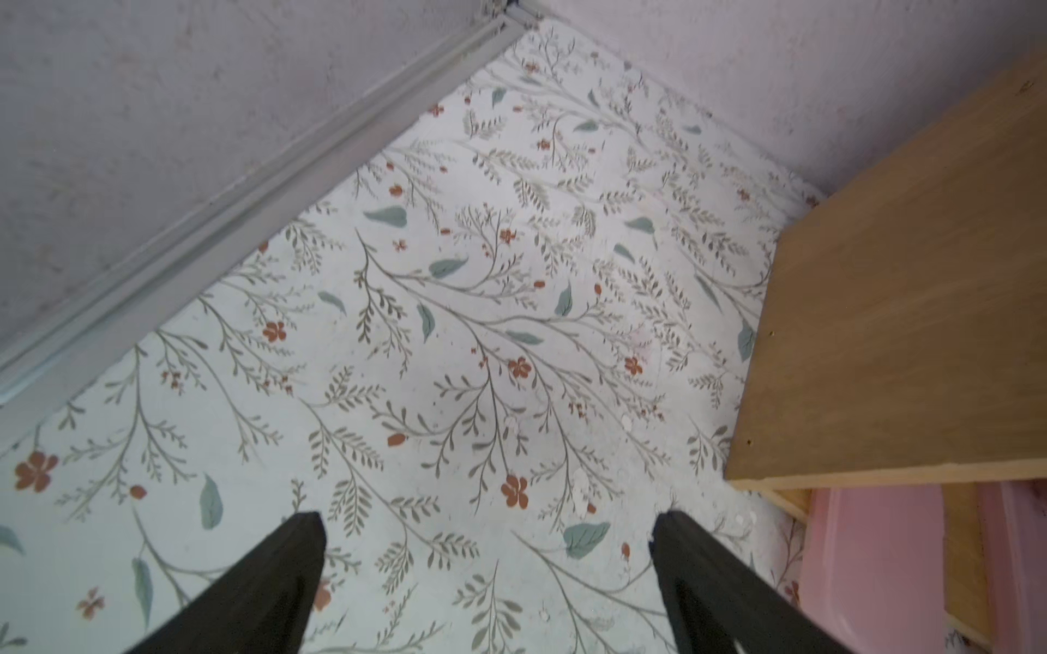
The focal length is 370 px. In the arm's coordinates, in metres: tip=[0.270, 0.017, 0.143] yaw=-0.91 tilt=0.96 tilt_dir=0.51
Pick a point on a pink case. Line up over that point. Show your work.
Pink case: at (874, 548)
Where the gripper would land: (452, 527)
Gap right in the image ≈ 0.270 m
Gap up in the image ≈ -0.014 m
Image right, in the arm's axes = (cos(yaw), sin(yaw)) = (cos(-0.91), sin(-0.91)) = (0.614, -0.790)
Image up, in the arm's axes = (-sin(yaw), cos(yaw)) = (0.790, 0.614)
Move = gap right × image right + gap up × image up = 0.270 × (0.614, -0.790) + (-0.014) × (0.790, 0.614) = (0.155, -0.222) m
Goal = tip + move = (0.270, 0.017) + (0.155, -0.222) = (0.425, -0.205) m
Length of the move = √(0.155² + (-0.222)²) = 0.271 m
Lined up to begin with (within 0.02 m)? 0.271 ≥ 0.02, so no
